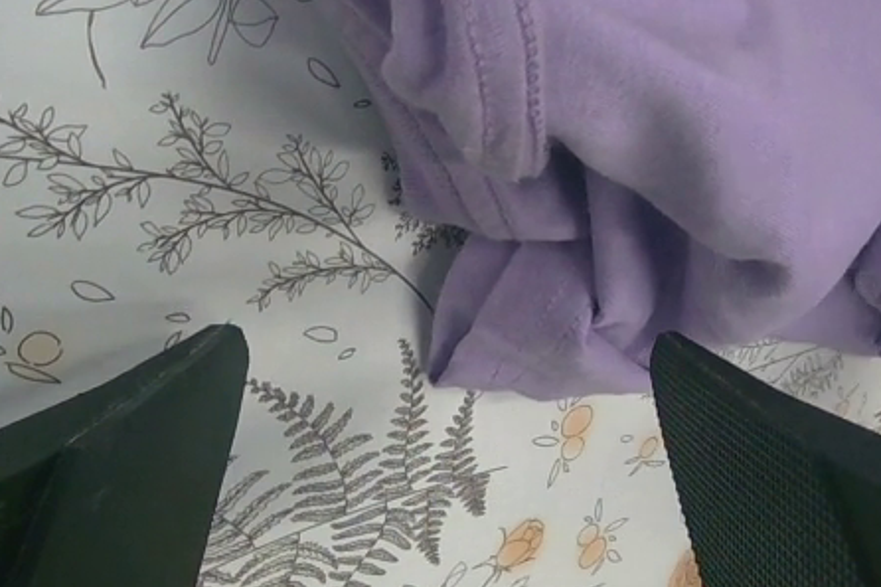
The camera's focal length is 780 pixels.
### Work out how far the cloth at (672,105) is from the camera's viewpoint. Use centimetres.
12.0 cm

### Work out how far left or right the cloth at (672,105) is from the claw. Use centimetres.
right by 3.6 cm

